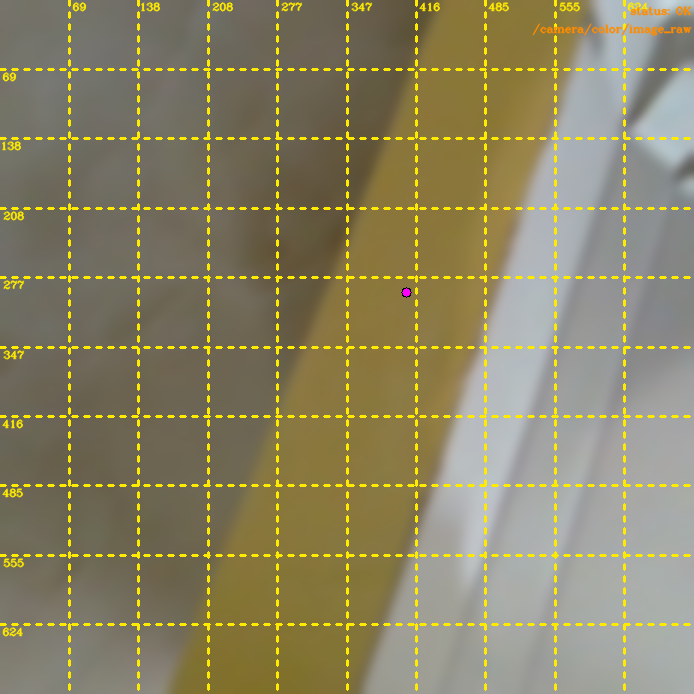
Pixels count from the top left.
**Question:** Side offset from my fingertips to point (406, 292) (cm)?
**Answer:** 1.8 centimetres to the right

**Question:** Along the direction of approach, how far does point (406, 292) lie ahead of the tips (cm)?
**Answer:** ~4.6 centimetres

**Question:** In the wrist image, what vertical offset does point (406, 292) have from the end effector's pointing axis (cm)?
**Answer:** 1.3 centimetres up

